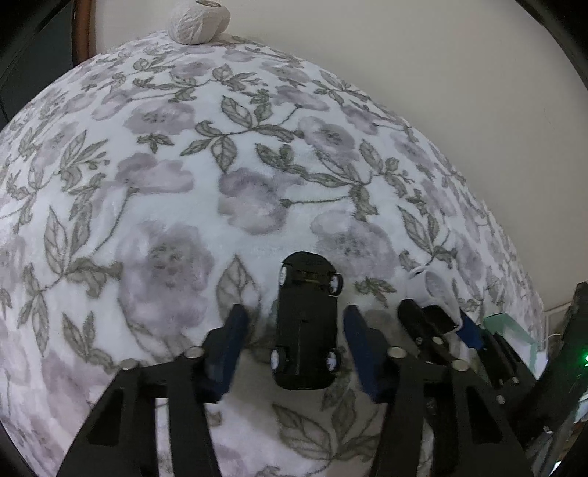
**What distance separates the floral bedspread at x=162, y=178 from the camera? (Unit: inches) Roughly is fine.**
5 in

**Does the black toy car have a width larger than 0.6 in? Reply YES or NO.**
YES

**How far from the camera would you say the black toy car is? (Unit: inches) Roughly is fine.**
4 in

